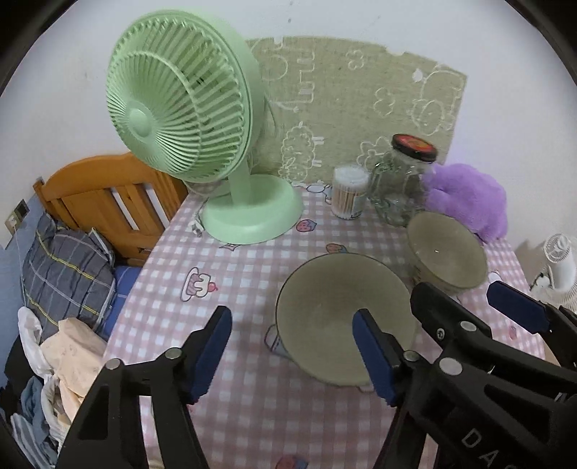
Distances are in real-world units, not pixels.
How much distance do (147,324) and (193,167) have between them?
0.21m

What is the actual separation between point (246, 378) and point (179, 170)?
0.23 m

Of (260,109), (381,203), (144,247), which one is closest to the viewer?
(260,109)

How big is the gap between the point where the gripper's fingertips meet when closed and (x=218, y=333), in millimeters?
47

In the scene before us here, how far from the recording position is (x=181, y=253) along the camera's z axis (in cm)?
31.6

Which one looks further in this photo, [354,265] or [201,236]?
[201,236]

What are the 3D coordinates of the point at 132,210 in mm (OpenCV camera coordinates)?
(-466, -123, 522)

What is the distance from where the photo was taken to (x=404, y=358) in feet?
0.23

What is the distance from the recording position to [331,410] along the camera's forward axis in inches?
7.07

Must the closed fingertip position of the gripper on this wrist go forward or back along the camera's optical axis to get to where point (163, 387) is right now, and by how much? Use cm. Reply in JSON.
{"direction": "back", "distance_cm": 7.6}

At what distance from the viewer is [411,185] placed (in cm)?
28.3

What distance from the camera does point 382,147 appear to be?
1.138ft

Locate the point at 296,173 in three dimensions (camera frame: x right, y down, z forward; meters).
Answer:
(0.012, -0.156, 0.423)

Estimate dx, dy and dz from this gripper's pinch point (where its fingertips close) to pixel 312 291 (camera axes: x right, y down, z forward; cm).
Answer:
(2.1, 0.4, 8.2)

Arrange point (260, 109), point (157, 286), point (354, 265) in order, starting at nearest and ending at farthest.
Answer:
point (260, 109) < point (354, 265) < point (157, 286)

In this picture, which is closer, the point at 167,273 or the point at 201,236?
the point at 167,273

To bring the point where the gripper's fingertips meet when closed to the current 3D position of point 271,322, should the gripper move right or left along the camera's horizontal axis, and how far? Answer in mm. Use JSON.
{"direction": "left", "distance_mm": 23}

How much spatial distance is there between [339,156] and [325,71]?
0.16 meters

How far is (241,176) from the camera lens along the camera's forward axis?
31.8 centimetres

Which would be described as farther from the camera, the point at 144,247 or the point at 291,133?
the point at 144,247

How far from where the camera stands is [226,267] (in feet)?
0.98

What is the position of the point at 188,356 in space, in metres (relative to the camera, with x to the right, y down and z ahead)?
(-0.040, 0.041, 0.074)

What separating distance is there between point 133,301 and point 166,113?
25.7 centimetres

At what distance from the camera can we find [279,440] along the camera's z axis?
16.0 cm

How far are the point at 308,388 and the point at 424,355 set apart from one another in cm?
14.3

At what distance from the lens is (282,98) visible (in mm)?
307

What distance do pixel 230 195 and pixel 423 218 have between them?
31.0cm
